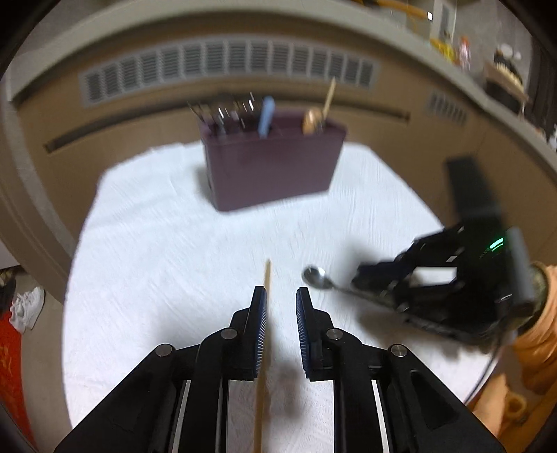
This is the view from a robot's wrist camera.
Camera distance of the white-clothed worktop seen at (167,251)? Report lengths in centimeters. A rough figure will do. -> around 23 centimeters
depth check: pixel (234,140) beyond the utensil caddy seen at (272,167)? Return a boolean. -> false
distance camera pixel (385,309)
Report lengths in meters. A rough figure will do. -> around 0.21 meters
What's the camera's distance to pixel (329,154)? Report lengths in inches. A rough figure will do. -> around 11 inches
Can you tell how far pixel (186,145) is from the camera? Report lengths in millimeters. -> around 361 millimeters
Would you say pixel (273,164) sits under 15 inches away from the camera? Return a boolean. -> true
